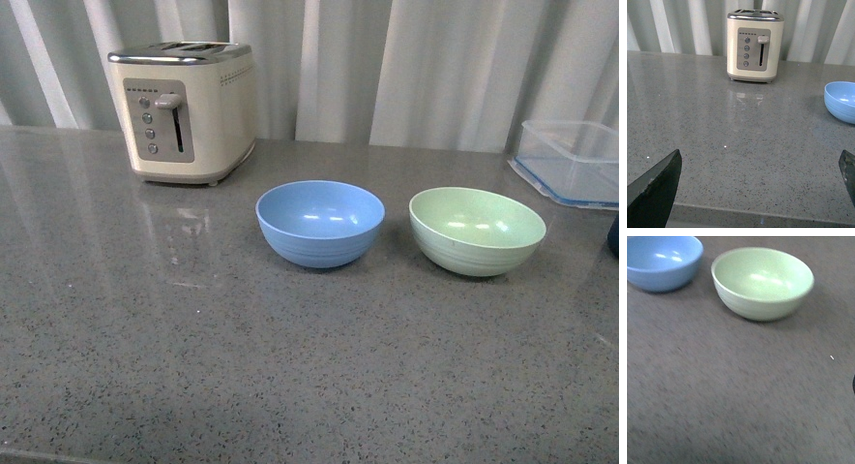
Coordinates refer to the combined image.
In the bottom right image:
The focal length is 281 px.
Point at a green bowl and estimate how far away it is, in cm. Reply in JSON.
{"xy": [763, 282], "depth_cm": 43.5}
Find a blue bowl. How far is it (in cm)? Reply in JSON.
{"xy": [658, 258], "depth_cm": 48.1}
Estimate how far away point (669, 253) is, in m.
0.484
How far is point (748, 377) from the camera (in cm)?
31.0
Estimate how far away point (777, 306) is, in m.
0.337
